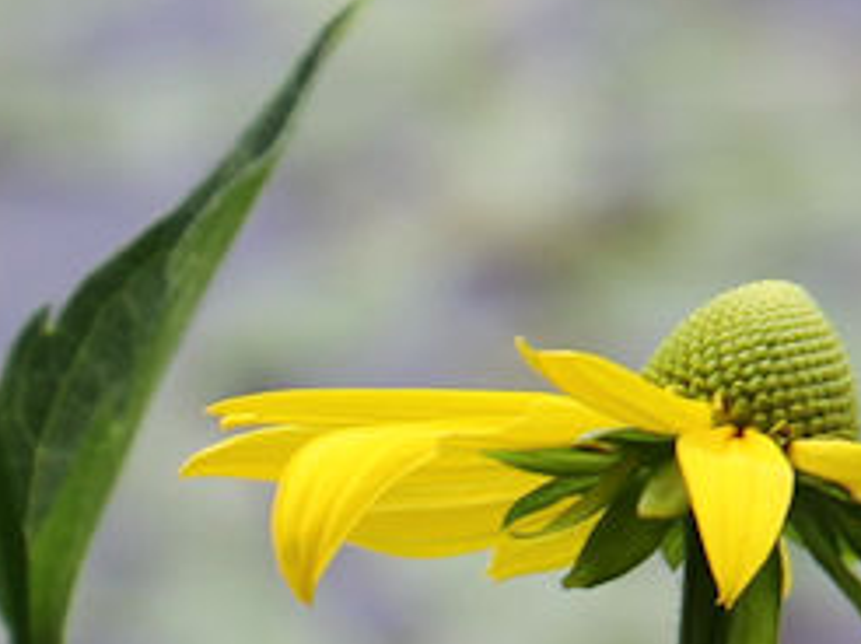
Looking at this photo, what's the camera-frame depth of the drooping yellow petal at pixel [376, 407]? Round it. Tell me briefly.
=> Close to 0.29 metres.
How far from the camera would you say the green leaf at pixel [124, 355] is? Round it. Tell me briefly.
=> Somewhere near 0.29 metres.
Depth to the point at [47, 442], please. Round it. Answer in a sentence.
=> The point at [47, 442] sits about 0.30 metres away.
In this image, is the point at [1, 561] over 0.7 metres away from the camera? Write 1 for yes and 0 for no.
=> 0
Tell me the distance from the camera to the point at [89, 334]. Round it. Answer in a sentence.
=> The point at [89, 334] sits about 0.29 metres away.
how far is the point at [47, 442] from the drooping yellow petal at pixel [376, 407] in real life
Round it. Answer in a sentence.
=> That's roughly 0.03 metres.
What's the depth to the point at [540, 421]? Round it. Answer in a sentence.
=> It's about 0.29 metres away.
